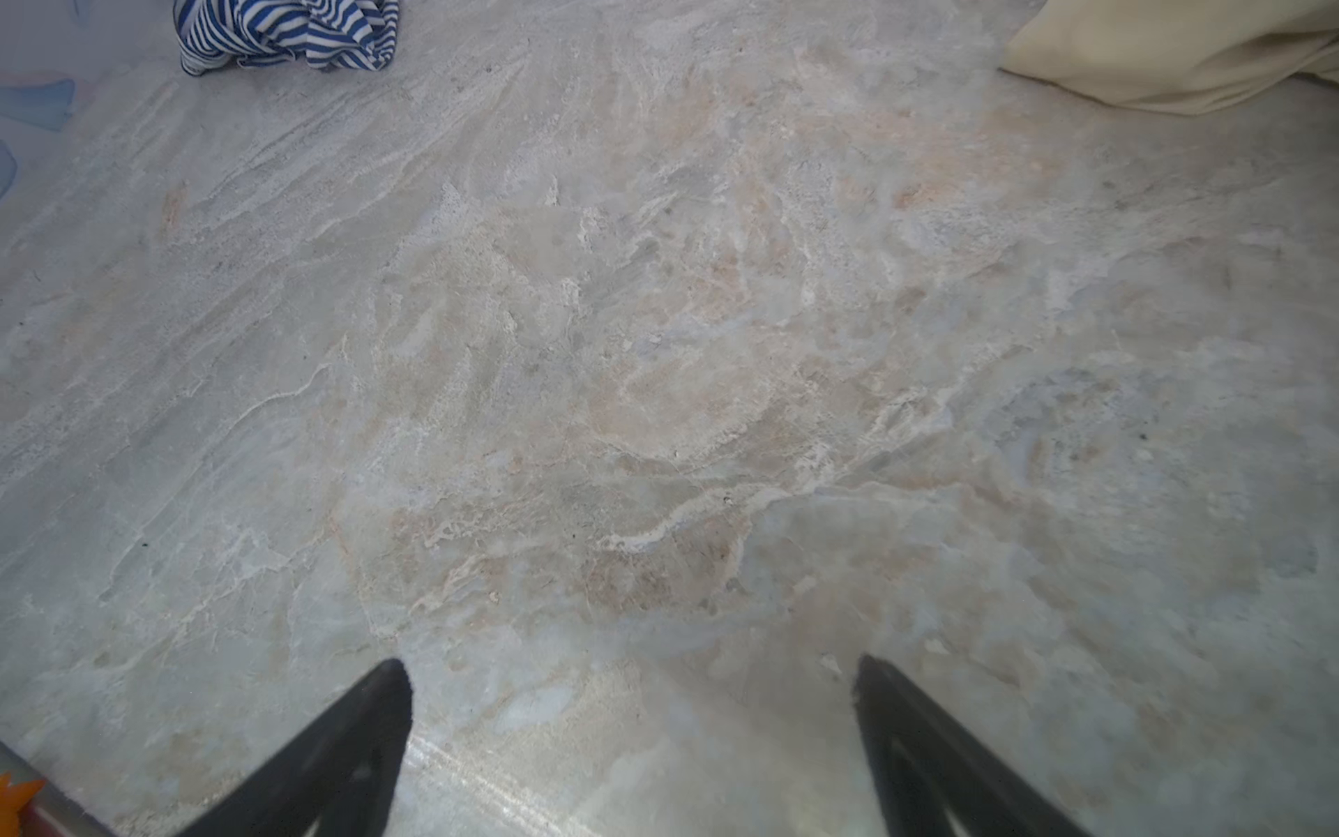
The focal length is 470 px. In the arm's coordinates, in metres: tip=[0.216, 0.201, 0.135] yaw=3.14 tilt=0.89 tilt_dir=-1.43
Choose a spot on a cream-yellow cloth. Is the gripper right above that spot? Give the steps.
Cream-yellow cloth: at (1178, 56)
Where the gripper would land: (683, 655)
Offset right in the picture ≈ 0.254 m
Offset up in the picture ≈ 0.246 m
Picture right, in the arm's axes = (cos(yaw), sin(yaw)) = (cos(3.14), sin(3.14)) = (-1.000, 0.002)
Picture up, in the arm's axes = (-sin(yaw), cos(yaw)) = (-0.002, -1.000)
Move = offset right · picture right + offset up · picture up = 0.254 · (-1.000, 0.002) + 0.246 · (-0.002, -1.000) = (-0.254, -0.245) m
Goal = tip + move = (0.216, 0.201) + (-0.254, -0.245) = (-0.038, -0.044) m
Length of the move = √((-0.254)² + (-0.245)²) = 0.353 m
Lined up (within 0.02 m)? 0.353 ≥ 0.02, so no
